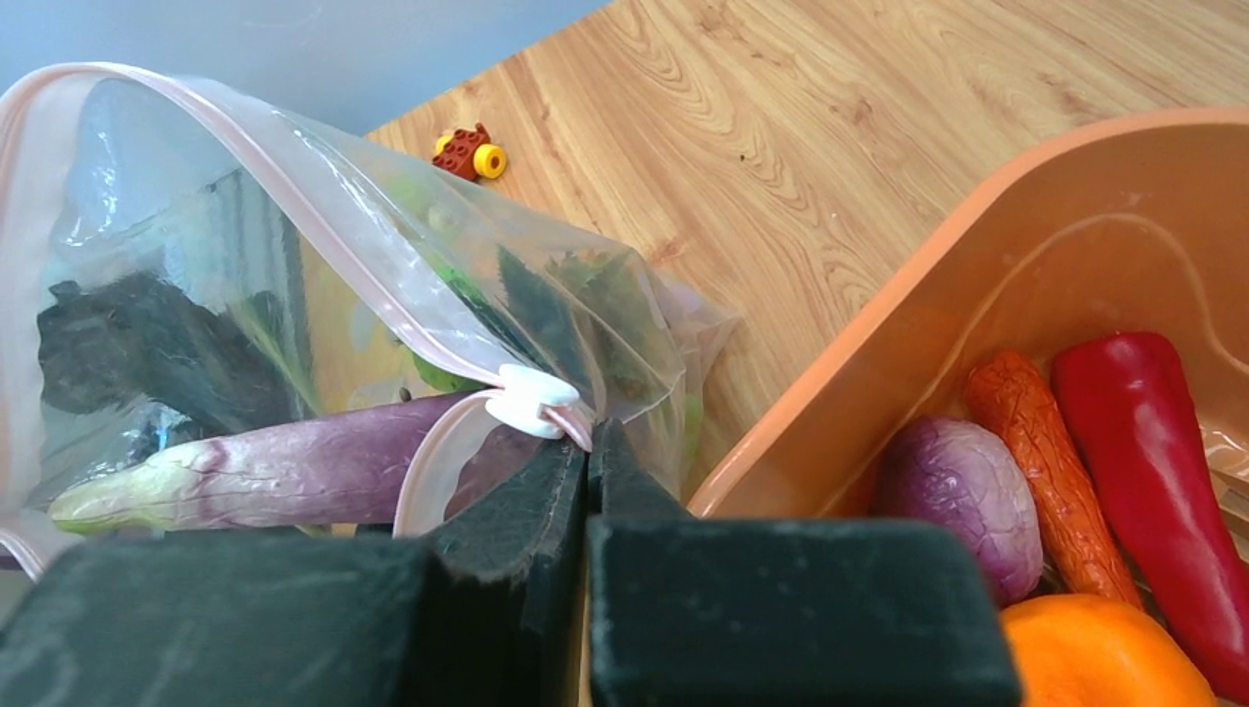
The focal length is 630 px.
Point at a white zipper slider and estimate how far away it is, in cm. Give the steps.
Location: (535, 391)
Edge pixels: (520, 430), (543, 373)
Size in pixels = sqrt((543 - 520)**2 + (430 - 373)**2) = 61 px
Physical size ~ 1.2 cm
Distance from the camera = focal length * physical size / size in pixels = 630 * 1.2 / 61 = 12.4 cm
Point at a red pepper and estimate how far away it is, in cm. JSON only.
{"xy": [1121, 386], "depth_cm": 25.8}
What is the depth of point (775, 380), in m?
0.380
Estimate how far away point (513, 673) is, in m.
0.063
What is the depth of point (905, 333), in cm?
21.5
